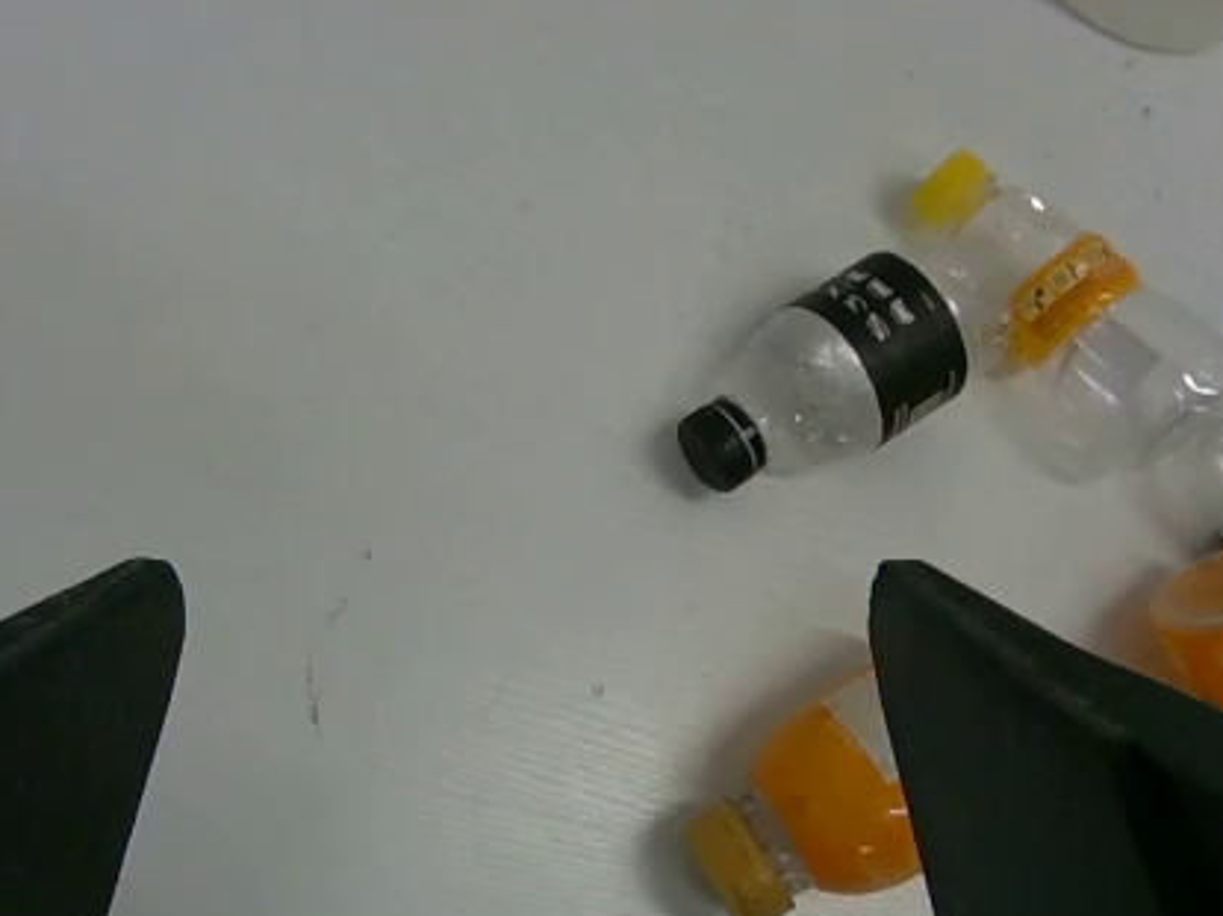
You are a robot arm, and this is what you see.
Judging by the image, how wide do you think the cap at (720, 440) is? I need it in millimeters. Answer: 28 mm.
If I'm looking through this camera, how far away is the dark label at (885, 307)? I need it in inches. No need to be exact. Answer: 16 in.
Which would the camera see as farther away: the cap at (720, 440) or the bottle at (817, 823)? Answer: The cap.
